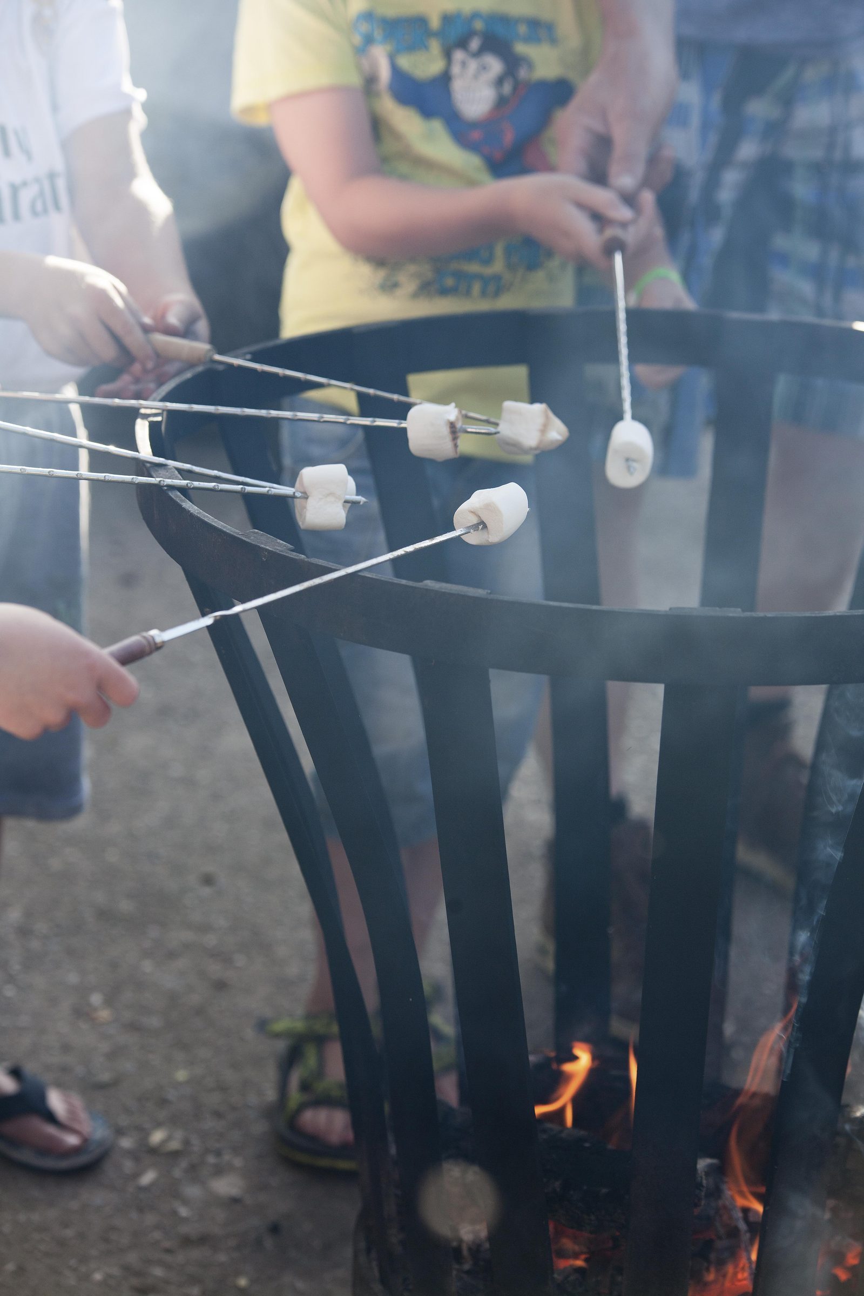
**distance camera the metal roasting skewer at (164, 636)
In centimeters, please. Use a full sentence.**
The z-distance from the camera to the metal roasting skewer at (164, 636) is 98.5 centimetres.

